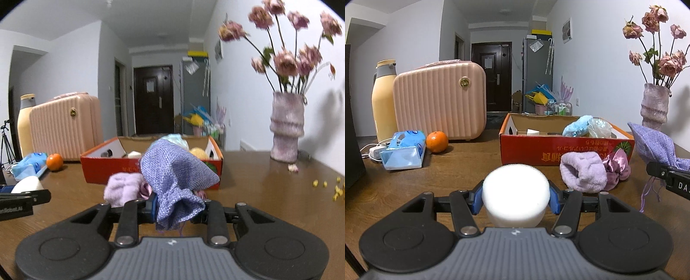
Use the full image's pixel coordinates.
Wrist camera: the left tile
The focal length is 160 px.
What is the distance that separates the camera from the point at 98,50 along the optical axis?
216.5 centimetres

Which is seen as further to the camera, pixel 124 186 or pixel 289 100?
pixel 289 100

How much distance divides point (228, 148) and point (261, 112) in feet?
2.774

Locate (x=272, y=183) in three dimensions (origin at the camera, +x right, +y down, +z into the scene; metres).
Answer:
(0.241, 0.068, 0.334)

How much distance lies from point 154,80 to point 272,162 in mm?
4552

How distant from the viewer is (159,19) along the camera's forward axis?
2281 millimetres

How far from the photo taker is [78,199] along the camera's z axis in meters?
0.287

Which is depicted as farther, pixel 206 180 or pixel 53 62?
pixel 53 62

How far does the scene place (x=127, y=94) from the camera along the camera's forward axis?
3.962 meters

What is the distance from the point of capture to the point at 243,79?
126.5cm

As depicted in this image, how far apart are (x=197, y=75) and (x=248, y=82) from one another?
1.781 m

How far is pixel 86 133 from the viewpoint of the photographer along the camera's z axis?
47.0cm

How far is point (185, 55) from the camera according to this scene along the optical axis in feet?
13.167

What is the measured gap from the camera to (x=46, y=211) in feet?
0.765

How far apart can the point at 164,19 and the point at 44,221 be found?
3.488 meters

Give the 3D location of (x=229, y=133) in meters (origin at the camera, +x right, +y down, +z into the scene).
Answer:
(0.674, -0.258, 1.841)

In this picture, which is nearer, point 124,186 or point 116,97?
point 124,186
